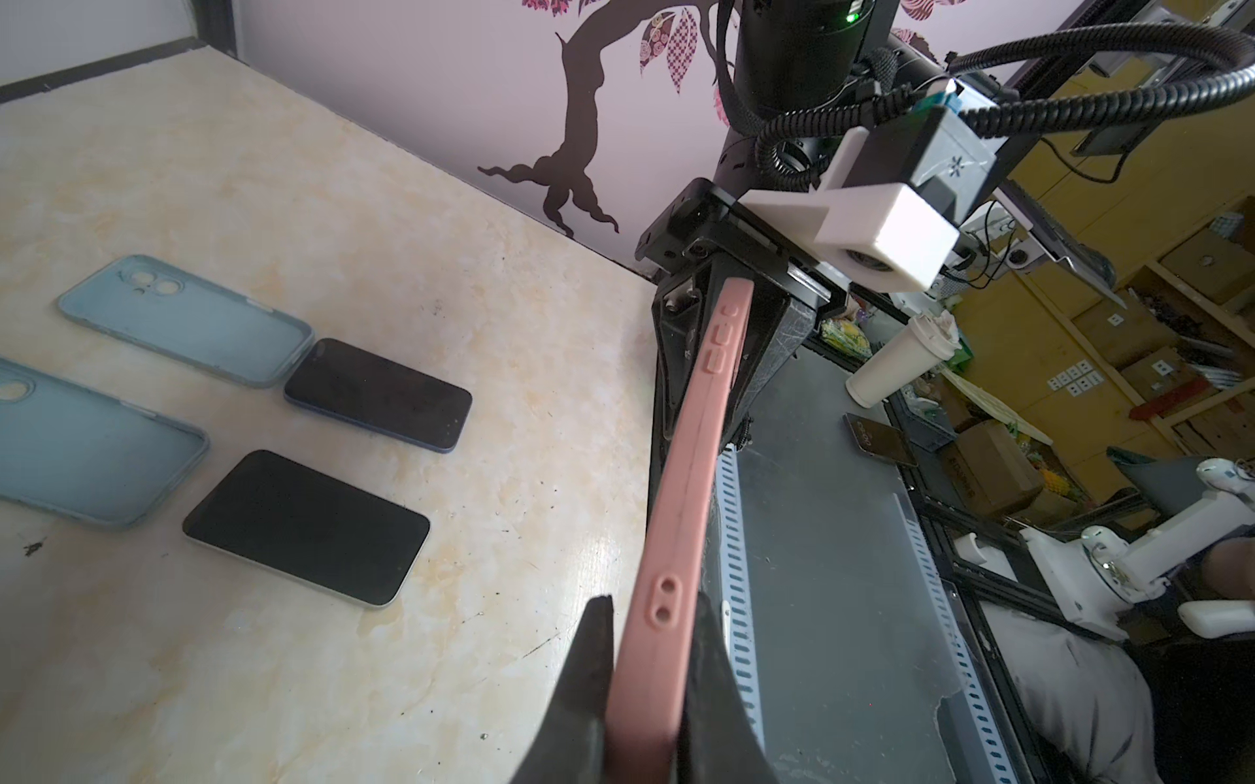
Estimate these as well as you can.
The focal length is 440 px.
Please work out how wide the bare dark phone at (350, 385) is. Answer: about 68 mm
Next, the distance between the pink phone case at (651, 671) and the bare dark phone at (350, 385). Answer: about 431 mm
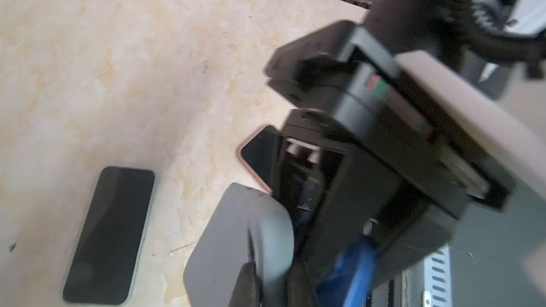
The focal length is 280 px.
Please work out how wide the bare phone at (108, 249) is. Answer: about 72 mm
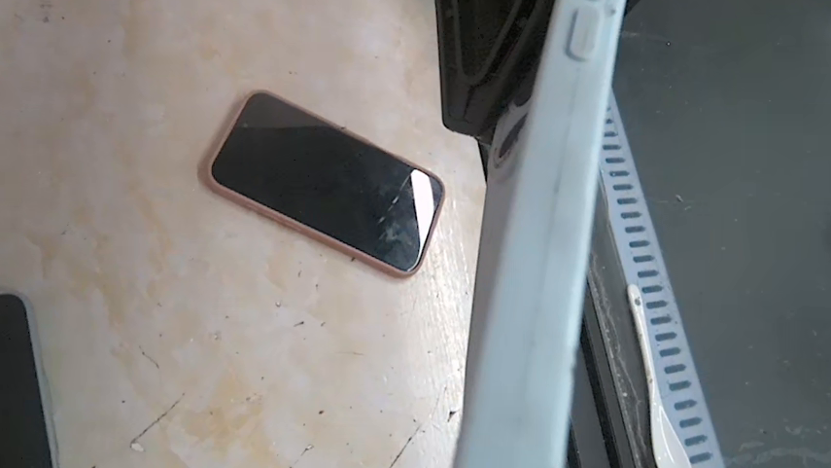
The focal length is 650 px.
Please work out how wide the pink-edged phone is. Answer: about 72 mm
